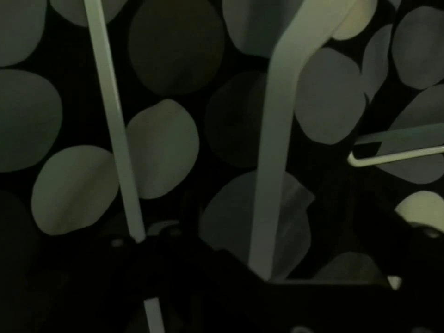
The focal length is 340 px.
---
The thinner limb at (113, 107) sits 18 centimeters from the camera.
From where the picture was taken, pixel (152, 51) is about 18 centimeters away.
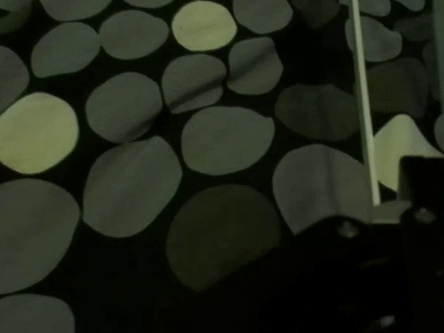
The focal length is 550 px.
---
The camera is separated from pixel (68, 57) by 32 centimeters.
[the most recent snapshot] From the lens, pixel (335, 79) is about 32 centimeters away.
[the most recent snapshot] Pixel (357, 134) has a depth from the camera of 29 centimeters.
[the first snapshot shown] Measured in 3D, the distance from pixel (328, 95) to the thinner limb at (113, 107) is 13 centimeters.
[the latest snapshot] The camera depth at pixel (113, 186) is 28 centimeters.
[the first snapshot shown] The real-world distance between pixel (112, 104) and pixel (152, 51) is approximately 4 centimeters.
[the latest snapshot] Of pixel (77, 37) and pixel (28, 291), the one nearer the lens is pixel (28, 291).
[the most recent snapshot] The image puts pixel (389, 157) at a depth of 28 centimeters.
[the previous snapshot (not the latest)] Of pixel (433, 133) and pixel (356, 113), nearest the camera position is pixel (356, 113).
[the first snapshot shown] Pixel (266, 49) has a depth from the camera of 20 centimeters.
